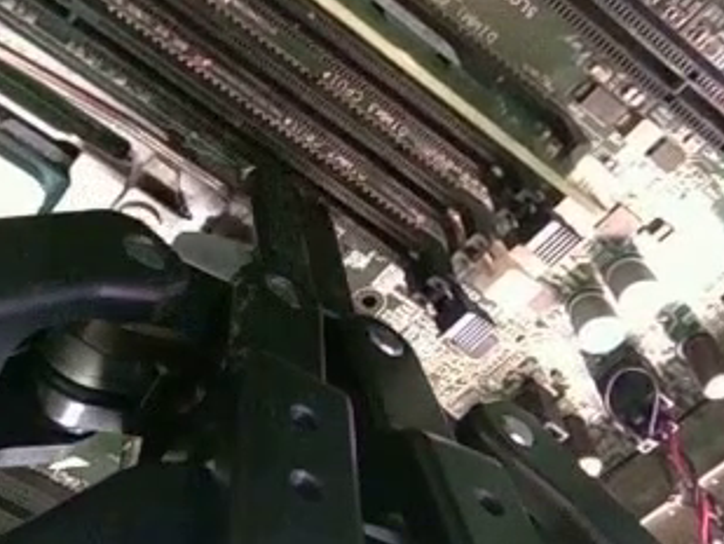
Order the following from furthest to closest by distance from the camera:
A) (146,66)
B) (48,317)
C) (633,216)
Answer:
(633,216) → (146,66) → (48,317)

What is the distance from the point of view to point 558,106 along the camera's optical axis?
0.160 m

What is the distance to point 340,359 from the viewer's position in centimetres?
12.0

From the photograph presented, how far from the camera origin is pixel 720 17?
0.156 m

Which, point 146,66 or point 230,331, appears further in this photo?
point 146,66

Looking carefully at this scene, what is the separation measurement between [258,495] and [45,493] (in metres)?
0.132

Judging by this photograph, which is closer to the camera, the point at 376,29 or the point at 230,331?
the point at 230,331

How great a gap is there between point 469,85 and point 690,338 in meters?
0.070

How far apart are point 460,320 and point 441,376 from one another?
0.034 metres

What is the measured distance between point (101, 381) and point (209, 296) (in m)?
0.019

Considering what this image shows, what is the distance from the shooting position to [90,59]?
14.7cm

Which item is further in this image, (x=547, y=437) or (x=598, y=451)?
(x=598, y=451)

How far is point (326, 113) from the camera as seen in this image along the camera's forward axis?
154 mm

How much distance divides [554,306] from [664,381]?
0.027 meters

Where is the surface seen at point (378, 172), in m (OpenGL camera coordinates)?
(0.002, 0.017, -0.161)

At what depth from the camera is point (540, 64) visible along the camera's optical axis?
0.157 meters

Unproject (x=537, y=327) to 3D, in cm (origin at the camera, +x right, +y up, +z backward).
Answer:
(3.3, -1.1, -18.5)

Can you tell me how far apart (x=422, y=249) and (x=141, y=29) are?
62 mm

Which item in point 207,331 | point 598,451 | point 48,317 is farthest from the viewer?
point 598,451

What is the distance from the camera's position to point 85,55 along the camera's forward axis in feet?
0.480

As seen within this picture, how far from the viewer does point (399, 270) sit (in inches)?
6.91

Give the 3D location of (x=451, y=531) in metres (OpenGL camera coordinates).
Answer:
(0.008, -0.024, -0.088)

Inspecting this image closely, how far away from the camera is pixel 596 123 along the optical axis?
16.3cm
